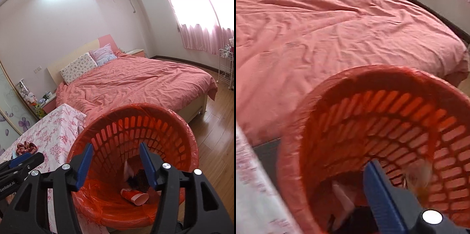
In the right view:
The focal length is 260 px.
1. Depth to the spot at (336, 19), please.
A. 20.7 inches
B. 35.3 inches
B
2. Which is further off, the orange slotted waste basket at pixel (384, 74) or the salmon cover at pixel (279, 7)?
A. the salmon cover
B. the orange slotted waste basket
A
3. Please determine how far apart the salmon cover at pixel (279, 7) and the orange slotted waste basket at pixel (384, 74) are.
A. 29.6 inches
B. 15.6 inches
C. 55.9 inches
D. 8.3 inches
A
